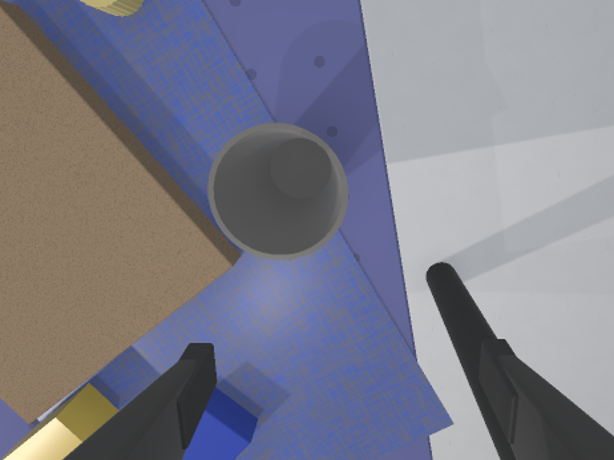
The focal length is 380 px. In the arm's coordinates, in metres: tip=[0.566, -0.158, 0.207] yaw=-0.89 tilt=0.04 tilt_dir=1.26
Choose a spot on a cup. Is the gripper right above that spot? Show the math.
Cup: at (278, 192)
Spot straight below the gripper: (352, 219)
Offset right in the picture: about -0.054 m
Offset up in the picture: about 0.023 m
Picture right, in the arm's axes = (cos(yaw), sin(yaw)) = (cos(-0.89), sin(-0.89)) = (0.629, -0.777)
Picture up, in the arm's axes = (-sin(yaw), cos(yaw)) = (0.777, 0.629)
Move = offset right * picture right + offset up * picture up = -0.054 * (0.629, -0.777) + 0.023 * (0.777, 0.629) = (-0.016, 0.056) m
Goal = tip + move = (0.566, -0.158) + (-0.016, 0.056) = (0.550, -0.102) m
Length of the move = sqrt((-0.016)^2 + 0.056^2) = 0.058 m
Lined up (within 0.02 m)? 0.058 >= 0.02, so no
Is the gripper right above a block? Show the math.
Block: at (53, 439)
Spot straight below the gripper: (352, 219)
Offset right in the picture: about -0.224 m
Offset up in the picture: about -0.160 m
Picture right, in the arm's axes = (cos(yaw), sin(yaw)) = (cos(-0.89), sin(-0.89)) = (0.629, -0.777)
Picture up, in the arm's axes = (-sin(yaw), cos(yaw)) = (0.777, 0.629)
Move = offset right * picture right + offset up * picture up = -0.224 * (0.629, -0.777) + (-0.160) * (0.777, 0.629) = (-0.265, 0.073) m
Goal = tip + move = (0.566, -0.158) + (-0.265, 0.073) = (0.301, -0.085) m
Length of the move = sqrt((-0.265)^2 + 0.073^2) = 0.275 m
Lined up (within 0.02 m)? 0.275 >= 0.02, so no
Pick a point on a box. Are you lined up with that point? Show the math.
Box: at (213, 444)
Spot straight below the gripper: (352, 219)
Offset right in the picture: about -0.110 m
Offset up in the picture: about -0.175 m
Picture right, in the arm's axes = (cos(yaw), sin(yaw)) = (cos(-0.89), sin(-0.89)) = (0.629, -0.777)
Picture up, in the arm's axes = (-sin(yaw), cos(yaw)) = (0.777, 0.629)
Move = offset right * picture right + offset up * picture up = -0.110 * (0.629, -0.777) + (-0.175) * (0.777, 0.629) = (-0.205, -0.025) m
Goal = tip + move = (0.566, -0.158) + (-0.205, -0.025) = (0.361, -0.183) m
Length of the move = sqrt((-0.205)^2 + (-0.025)^2) = 0.207 m
Lined up (within 0.02 m)? 0.207 >= 0.02, so no
